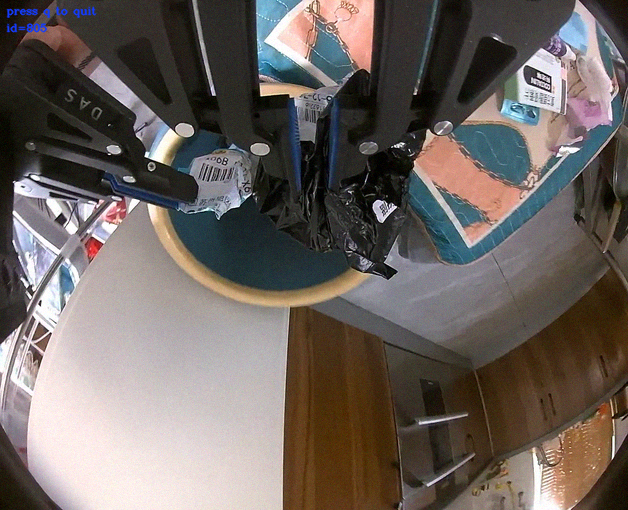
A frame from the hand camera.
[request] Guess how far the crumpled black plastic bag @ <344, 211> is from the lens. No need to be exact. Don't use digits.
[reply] twelve centimetres
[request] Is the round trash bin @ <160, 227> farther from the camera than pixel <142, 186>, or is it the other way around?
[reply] the round trash bin @ <160, 227>
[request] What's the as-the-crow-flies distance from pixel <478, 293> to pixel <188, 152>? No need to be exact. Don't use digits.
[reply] ninety-six centimetres
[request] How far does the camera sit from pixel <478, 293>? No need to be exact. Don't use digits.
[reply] seventy-six centimetres
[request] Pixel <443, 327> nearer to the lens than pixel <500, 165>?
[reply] no
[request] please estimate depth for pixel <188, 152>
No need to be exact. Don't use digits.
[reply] twenty centimetres
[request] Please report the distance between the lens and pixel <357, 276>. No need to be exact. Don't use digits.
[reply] twenty-eight centimetres
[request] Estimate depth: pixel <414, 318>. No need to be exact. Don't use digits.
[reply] eighty-four centimetres
